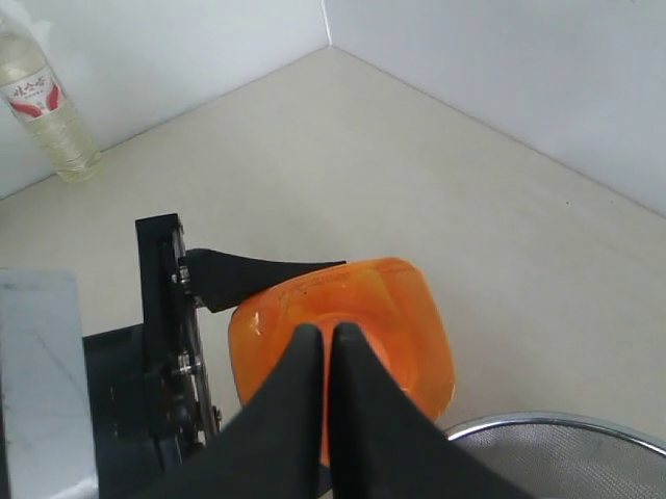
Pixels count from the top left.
**Question:** Depth estimate for pixel (x=179, y=34), please.
A. 70.3 centimetres
B. 18.3 centimetres
C. 35.9 centimetres
D. 137.9 centimetres
**Answer:** A

**Question:** Could you estimate how far pixel (x=591, y=175) is from the camera?
A. 51.2 centimetres
B. 15.6 centimetres
C. 28.3 centimetres
**Answer:** A

**Question:** Work out how far pixel (x=124, y=210) is from the camera's viewpoint.
A. 92.3 centimetres
B. 38.6 centimetres
C. 59.7 centimetres
D. 25.0 centimetres
**Answer:** C

**Question:** is pixel (x=355, y=205) behind pixel (x=360, y=125) depth-wise
A. Yes
B. No
**Answer:** B

**Question:** Depth estimate for pixel (x=111, y=478), please.
A. 16.7 centimetres
B. 8.8 centimetres
**Answer:** A

**Question:** How far away from the viewer does pixel (x=161, y=117) sit?
A. 117.9 centimetres
B. 46.4 centimetres
C. 188.0 centimetres
D. 73.9 centimetres
**Answer:** D

